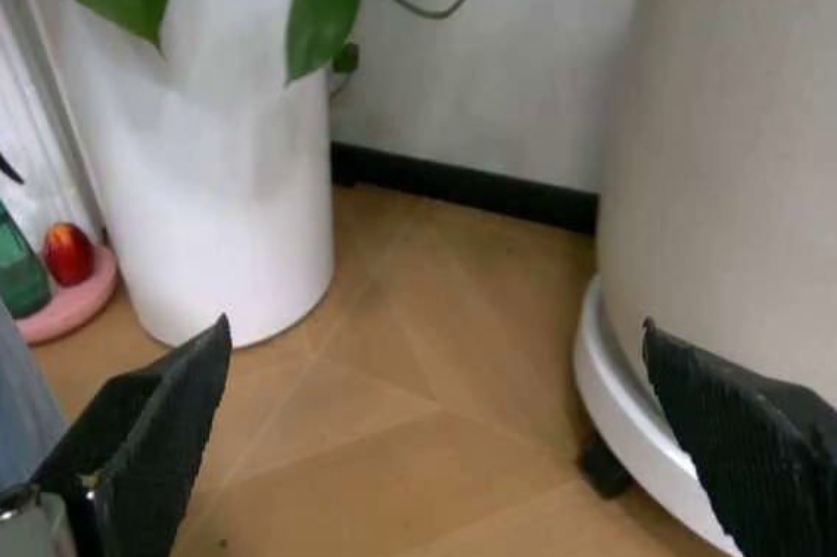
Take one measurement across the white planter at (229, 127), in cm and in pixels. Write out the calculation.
Actual size ≈ 32.9 cm
Edge pixels: (90, 175), (324, 95)
Size in pixels = sqrt((324 - 90)^2 + (175 - 95)^2) = 247 px
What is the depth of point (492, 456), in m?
0.591
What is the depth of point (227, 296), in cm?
67.7
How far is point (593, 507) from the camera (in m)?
0.542
